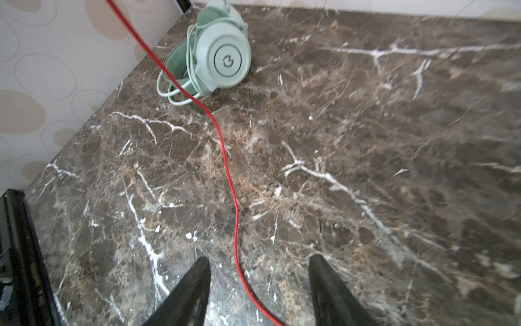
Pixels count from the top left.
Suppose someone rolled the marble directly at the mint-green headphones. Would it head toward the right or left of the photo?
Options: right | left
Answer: left
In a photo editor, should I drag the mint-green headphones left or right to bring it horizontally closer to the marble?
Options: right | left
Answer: right
